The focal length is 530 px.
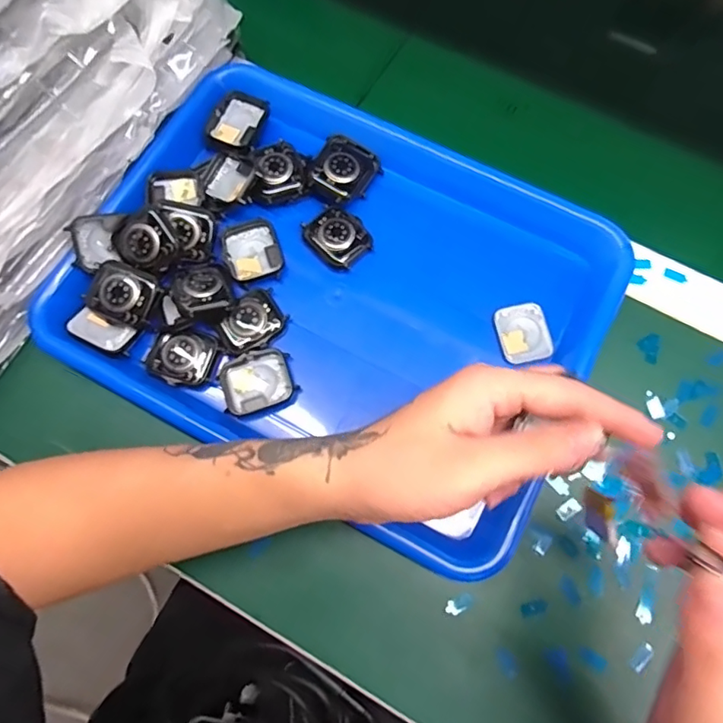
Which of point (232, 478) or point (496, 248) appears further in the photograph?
point (496, 248)

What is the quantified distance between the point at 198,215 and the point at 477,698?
13.60 inches

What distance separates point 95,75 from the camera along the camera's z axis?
0.32 m

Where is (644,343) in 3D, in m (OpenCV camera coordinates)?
(0.192, -0.013, 0.358)

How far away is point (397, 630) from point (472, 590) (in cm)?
5.0

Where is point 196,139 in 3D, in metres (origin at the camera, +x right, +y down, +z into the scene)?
(-0.120, -0.163, 0.389)

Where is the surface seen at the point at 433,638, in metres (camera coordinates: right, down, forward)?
(0.043, 0.163, 0.317)

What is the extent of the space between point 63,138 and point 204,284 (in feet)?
0.39

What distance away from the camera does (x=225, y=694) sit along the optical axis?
43.0 centimetres

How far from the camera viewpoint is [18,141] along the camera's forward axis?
12.37 inches

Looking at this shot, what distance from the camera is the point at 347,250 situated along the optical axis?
36.7cm

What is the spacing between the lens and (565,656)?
315 mm

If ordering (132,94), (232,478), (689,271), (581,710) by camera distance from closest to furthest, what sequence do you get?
1. (232,478)
2. (581,710)
3. (132,94)
4. (689,271)

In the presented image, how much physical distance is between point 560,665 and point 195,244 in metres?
0.35

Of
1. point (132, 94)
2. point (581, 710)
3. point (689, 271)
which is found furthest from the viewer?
point (689, 271)

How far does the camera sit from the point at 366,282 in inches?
14.58

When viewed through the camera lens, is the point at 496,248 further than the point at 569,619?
Yes

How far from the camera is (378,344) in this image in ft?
1.19

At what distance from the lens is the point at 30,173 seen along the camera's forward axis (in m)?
0.32

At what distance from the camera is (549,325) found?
14.17 inches

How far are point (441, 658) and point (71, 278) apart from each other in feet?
1.09

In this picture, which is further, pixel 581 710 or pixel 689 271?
pixel 689 271

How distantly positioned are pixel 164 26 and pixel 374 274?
0.671ft
